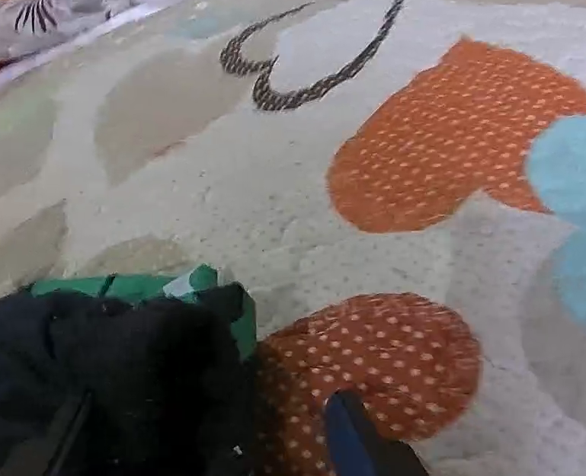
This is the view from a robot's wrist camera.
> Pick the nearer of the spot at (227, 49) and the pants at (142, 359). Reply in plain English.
It's the pants at (142, 359).
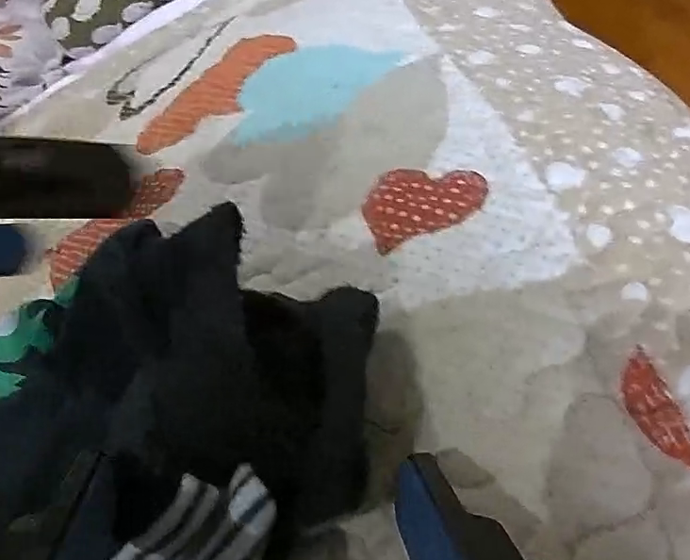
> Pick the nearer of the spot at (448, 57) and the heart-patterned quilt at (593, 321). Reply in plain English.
It's the heart-patterned quilt at (593, 321).
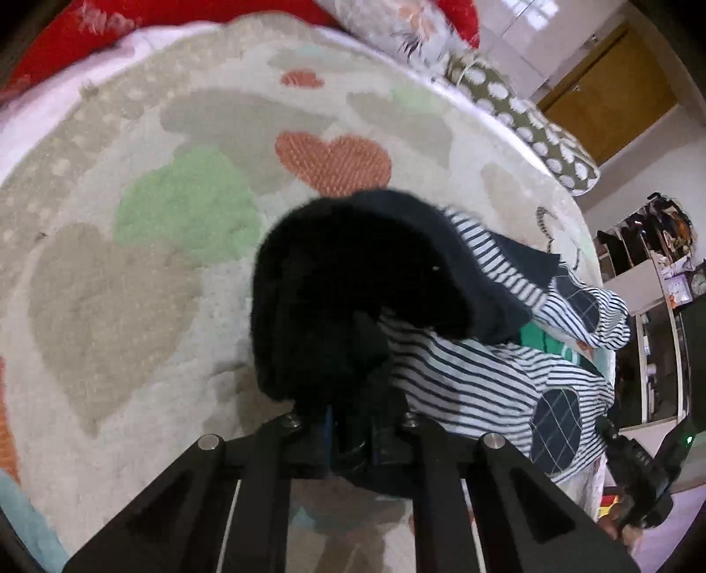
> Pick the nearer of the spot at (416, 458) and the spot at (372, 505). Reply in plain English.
It's the spot at (416, 458).
